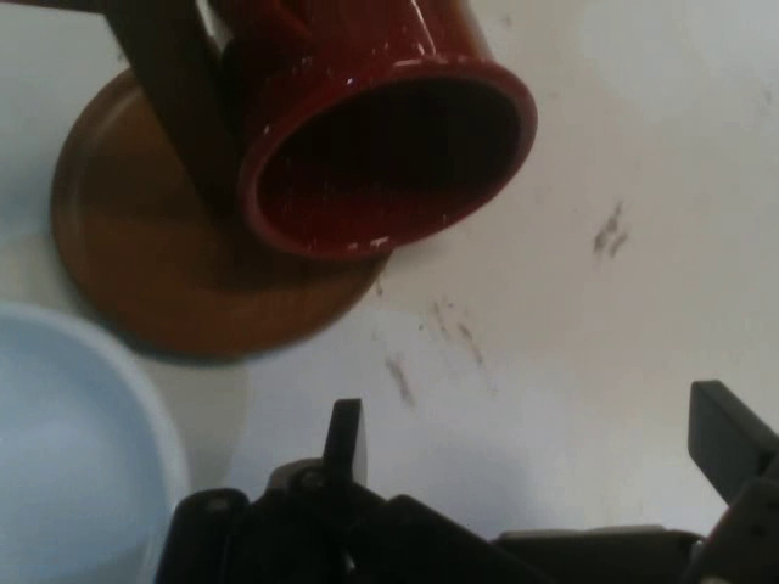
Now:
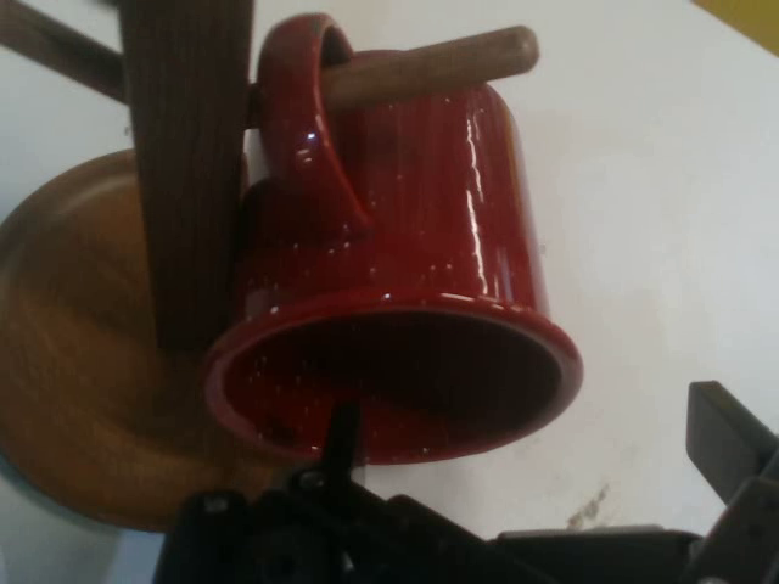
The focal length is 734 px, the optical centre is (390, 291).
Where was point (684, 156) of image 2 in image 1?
out of view
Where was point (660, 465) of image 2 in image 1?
[666, 168]
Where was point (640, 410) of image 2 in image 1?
[637, 128]
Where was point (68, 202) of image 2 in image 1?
[97, 132]
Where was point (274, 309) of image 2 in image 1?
[266, 129]
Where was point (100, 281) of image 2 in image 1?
[148, 185]
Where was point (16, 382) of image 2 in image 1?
[119, 281]
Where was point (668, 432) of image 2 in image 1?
[667, 137]
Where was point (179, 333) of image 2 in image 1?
[224, 200]
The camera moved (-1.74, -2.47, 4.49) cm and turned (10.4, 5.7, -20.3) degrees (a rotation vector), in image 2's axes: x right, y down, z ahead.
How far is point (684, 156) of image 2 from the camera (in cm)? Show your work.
Same point in image 1: out of view, so can't triangulate
Estimated depth ≈ 38.7 cm
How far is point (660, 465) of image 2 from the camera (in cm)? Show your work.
Same point in image 1: (666, 168)
Lens distortion: small
Without the rotation = (666, 168) rotated by (-10.4, -5.7, 20.3) degrees = (588, 388)
Parallax in y = 388 - 465 = -77 px
Pixels from centre = 388 - 291 = 97 px
Depth = (focal length * move down - pixels from centre * move ahead) / parallax = (734 * (-2.47) - 97 * 4.49) / (-77) = (-1812.98 - 435.53) / (-77) = -2248.51 / (-77) = 29.2 cm
